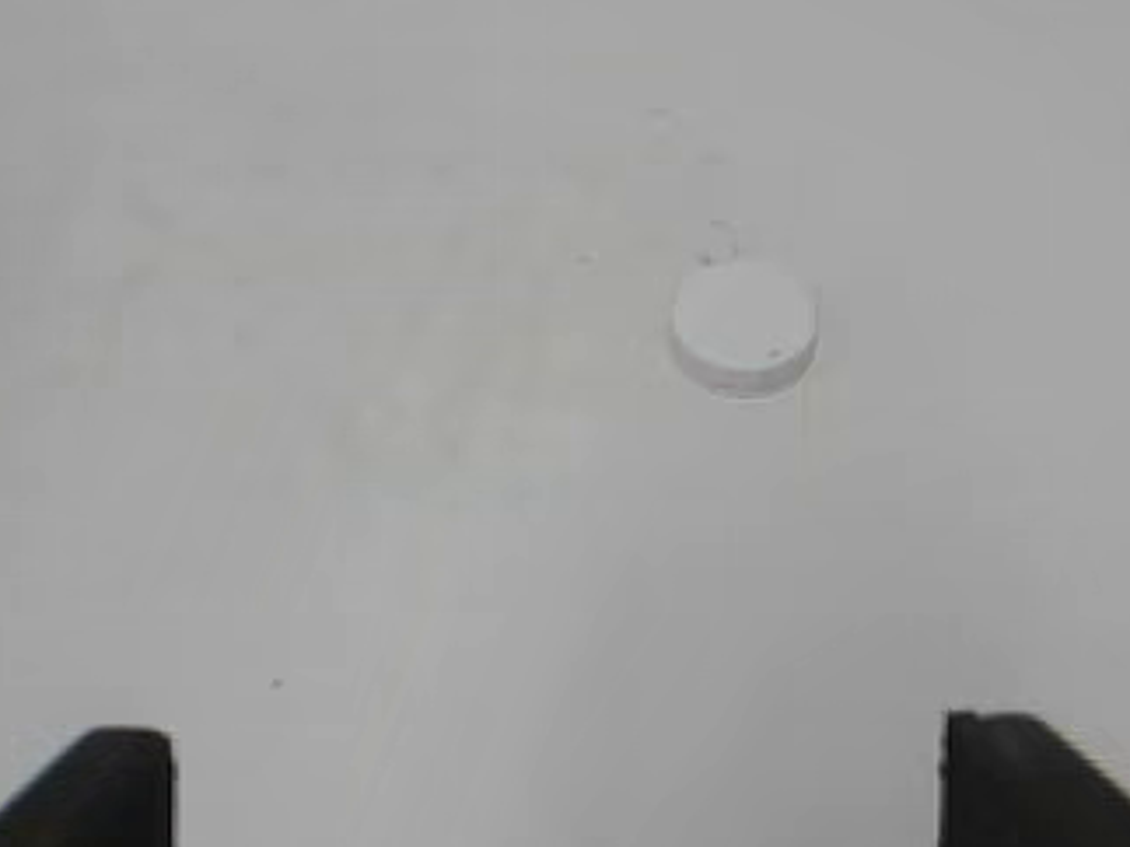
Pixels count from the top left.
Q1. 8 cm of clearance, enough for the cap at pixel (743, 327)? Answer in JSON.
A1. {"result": true}

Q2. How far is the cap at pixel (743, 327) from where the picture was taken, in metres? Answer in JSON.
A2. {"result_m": 0.460}

